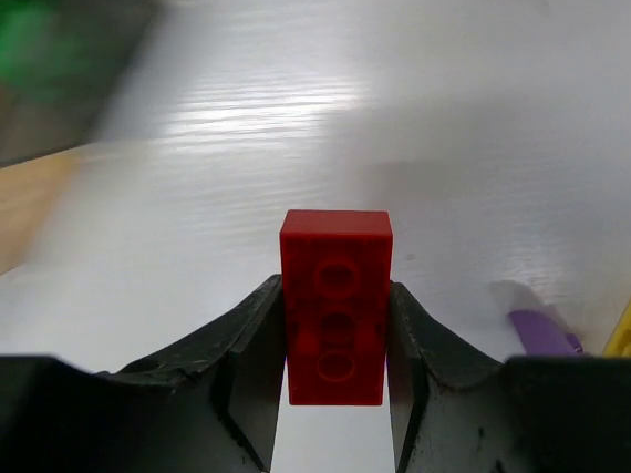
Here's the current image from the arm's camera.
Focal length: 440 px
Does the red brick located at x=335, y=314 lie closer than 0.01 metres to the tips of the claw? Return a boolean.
False
